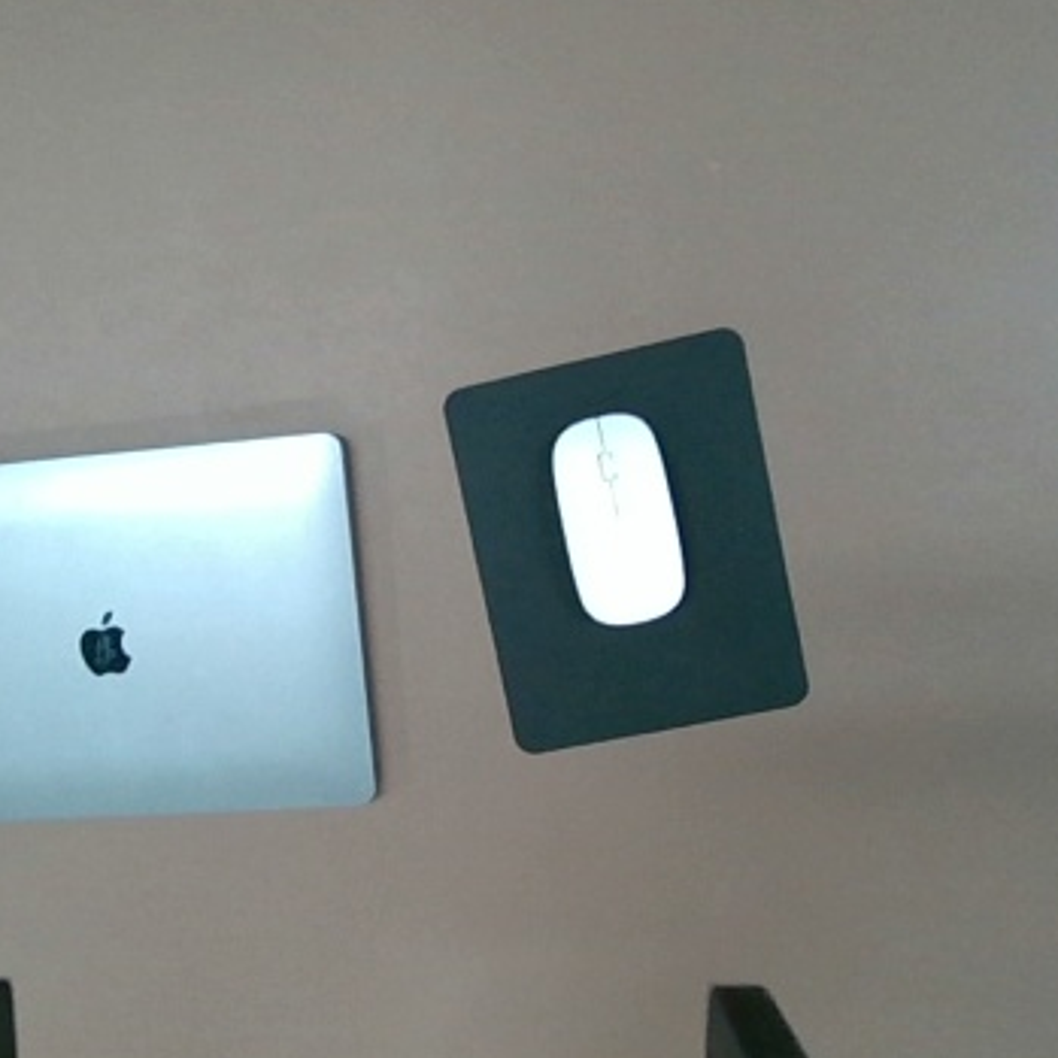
<question>Would a 4 centimetres slot accommodate the mouse widthwise?</question>
<answer>No</answer>
<question>How much length does the mouse have? Roughly is fine. Answer in a sentence.</question>
<answer>I'd say 11 centimetres.</answer>
